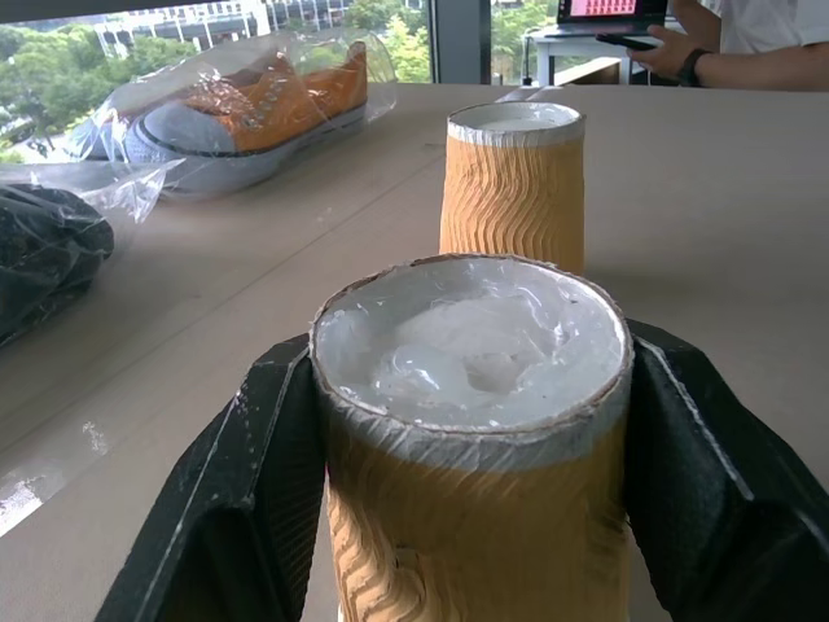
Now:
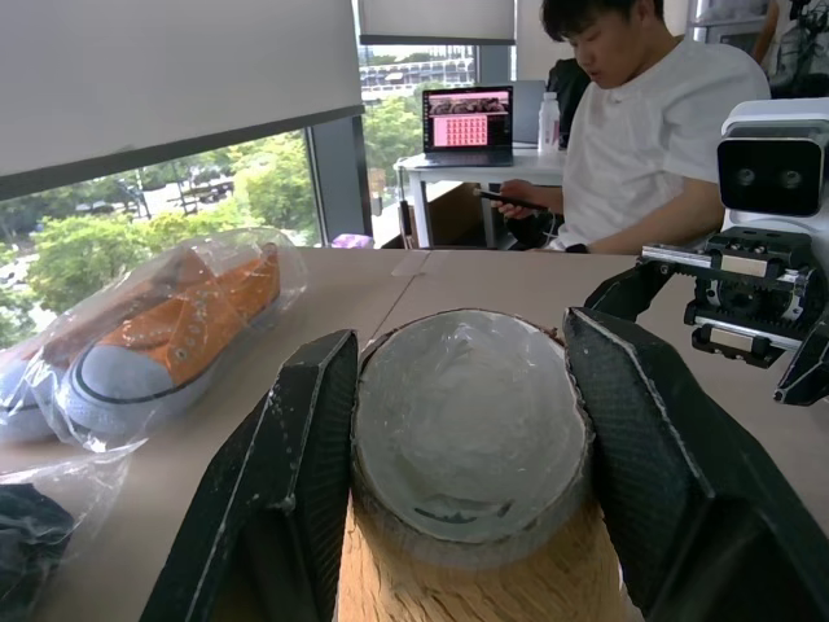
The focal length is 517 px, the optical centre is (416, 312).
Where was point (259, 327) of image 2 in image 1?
[340, 130]
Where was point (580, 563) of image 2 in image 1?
on the gripper
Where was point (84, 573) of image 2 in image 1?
[117, 284]
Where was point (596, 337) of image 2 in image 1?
on the gripper
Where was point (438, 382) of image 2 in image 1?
moved
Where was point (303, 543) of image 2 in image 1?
on the gripper
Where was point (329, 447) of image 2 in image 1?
on the gripper
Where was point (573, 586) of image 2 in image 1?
on the gripper
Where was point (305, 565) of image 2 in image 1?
on the gripper
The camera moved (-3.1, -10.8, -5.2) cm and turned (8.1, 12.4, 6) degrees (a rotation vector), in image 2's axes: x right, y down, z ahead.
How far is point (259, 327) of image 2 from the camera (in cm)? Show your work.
In image 1: (340, 130)
Lens distortion: small
Without the rotation = (340, 130) rotated by (-8.1, -12.4, -6) degrees = (210, 215)
Disparity in y = 215 − 327 = -112 px
Pixels from centre = 215 − 312 = -97 px
Depth = (focal length × move down − pixels from centre × move ahead) / disparity = (517 × (-10.8) − (-97) × (-5.2)) / (-112) = (-5583.6 − 504.4) / (-112) = -6088 / (-112) = 54.4 cm
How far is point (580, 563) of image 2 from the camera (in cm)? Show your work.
In image 1: it moves with the camera, so can't triangulate
Depth by eye ≈ 8.1 cm
